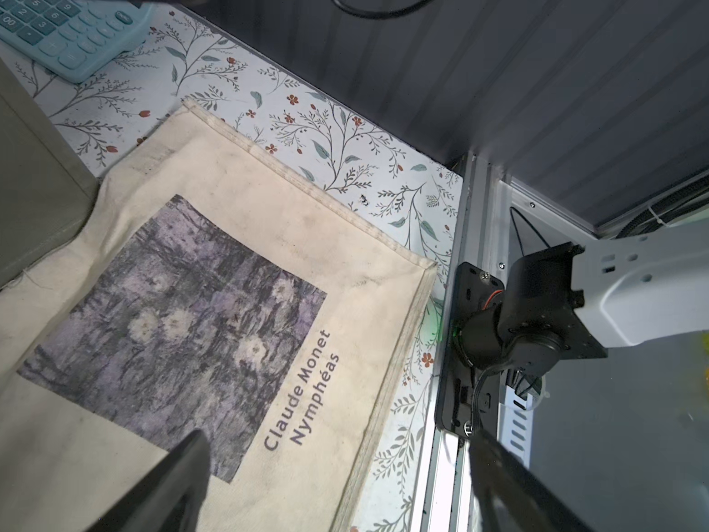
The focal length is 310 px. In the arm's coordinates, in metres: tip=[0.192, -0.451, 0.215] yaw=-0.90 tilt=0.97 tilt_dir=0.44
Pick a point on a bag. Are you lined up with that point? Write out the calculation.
Bag: pixel (184, 307)
Where the gripper would land, going straight down: (262, 439)
Gap right in the picture ≈ -0.083 m
Gap up in the picture ≈ 0.101 m
Picture right, in the arm's axes = (cos(yaw), sin(yaw)) = (cos(-0.90), sin(-0.90)) = (0.622, -0.783)
Picture up, in the arm's axes = (-sin(yaw), cos(yaw)) = (0.783, 0.622)
Move = gap right · picture right + gap up · picture up = -0.083 · (0.622, -0.783) + 0.101 · (0.783, 0.622) = (0.027, 0.128) m
Goal = tip + move = (0.192, -0.451) + (0.027, 0.128) = (0.219, -0.323) m
Distance to move = √(0.027² + 0.128²) = 0.131 m
Lined up (within 0.02 m)? 0.131 ≥ 0.02, so no
